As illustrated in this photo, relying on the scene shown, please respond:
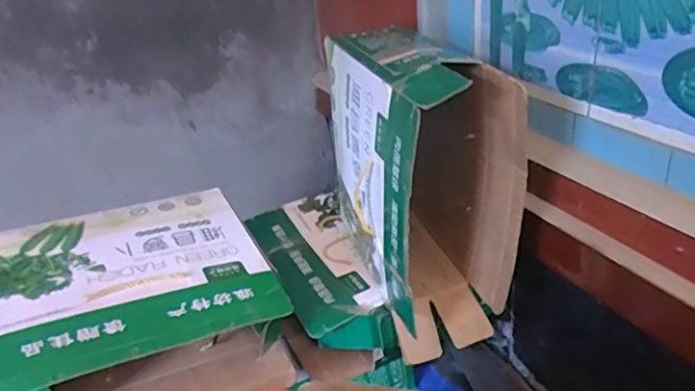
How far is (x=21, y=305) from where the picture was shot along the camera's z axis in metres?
0.663

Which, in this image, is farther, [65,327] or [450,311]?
[450,311]

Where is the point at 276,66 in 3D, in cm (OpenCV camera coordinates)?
(-15.9, -28.9, 123.4)

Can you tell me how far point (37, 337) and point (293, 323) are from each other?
40.5 centimetres

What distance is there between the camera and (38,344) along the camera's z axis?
1.998 feet

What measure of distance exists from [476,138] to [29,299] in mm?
616

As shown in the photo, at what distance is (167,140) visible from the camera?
128.8 centimetres

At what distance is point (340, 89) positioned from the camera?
83.1cm

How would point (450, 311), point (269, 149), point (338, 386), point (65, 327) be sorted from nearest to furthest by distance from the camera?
point (338, 386) < point (65, 327) < point (450, 311) < point (269, 149)

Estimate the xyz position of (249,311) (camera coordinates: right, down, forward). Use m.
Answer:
(-0.126, 0.150, 0.707)

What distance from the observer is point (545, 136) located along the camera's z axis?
30.58 inches

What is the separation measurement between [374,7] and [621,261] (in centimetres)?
62.1

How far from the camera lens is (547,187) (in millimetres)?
765

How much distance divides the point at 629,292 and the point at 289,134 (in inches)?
33.25

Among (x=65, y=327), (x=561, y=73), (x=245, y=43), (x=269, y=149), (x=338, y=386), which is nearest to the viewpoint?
(x=338, y=386)

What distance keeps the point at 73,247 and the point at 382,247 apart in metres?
0.429

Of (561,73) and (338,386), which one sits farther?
(561,73)

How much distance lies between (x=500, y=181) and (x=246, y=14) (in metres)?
0.727

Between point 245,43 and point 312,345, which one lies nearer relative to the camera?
point 312,345

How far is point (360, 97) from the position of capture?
74.8 centimetres

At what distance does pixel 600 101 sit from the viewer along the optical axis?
70.1 centimetres

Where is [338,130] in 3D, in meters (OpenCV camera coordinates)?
(-0.015, -0.104, 0.874)

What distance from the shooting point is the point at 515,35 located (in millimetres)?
798
